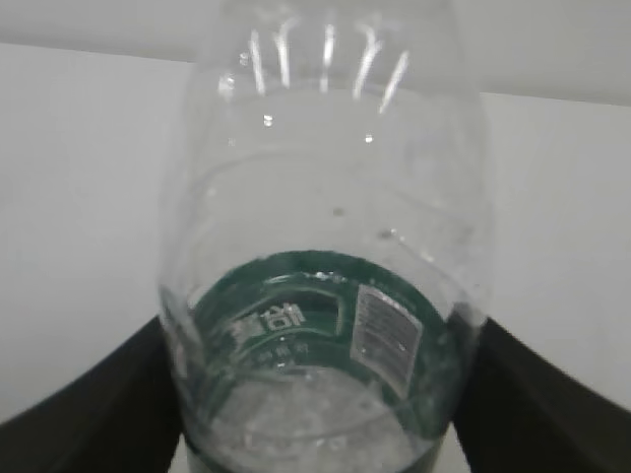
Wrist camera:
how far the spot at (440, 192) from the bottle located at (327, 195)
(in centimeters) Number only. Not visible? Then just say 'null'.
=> 6.7
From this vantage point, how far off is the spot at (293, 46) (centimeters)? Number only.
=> 38.5
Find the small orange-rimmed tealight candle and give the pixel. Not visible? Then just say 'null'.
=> null
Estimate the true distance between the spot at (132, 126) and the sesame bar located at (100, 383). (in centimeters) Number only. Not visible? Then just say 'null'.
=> null
